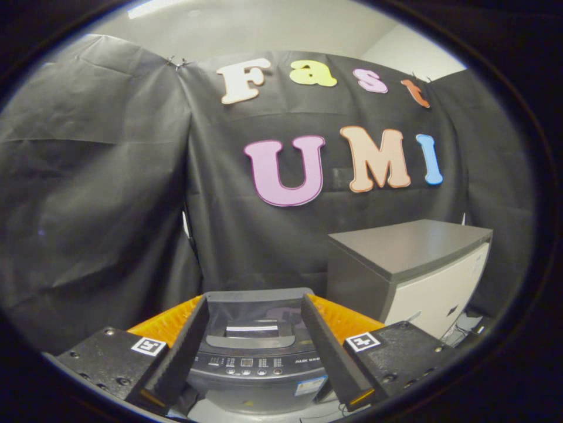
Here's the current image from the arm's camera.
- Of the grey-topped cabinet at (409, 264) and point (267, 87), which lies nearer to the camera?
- The grey-topped cabinet at (409, 264).
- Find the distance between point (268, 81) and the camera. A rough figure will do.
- ~674 mm.
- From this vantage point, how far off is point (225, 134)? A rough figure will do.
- ~711 mm.
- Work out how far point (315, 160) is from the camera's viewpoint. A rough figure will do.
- ~700 mm.
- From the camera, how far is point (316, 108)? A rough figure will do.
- ~683 mm.
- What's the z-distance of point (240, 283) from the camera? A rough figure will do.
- ~751 mm.
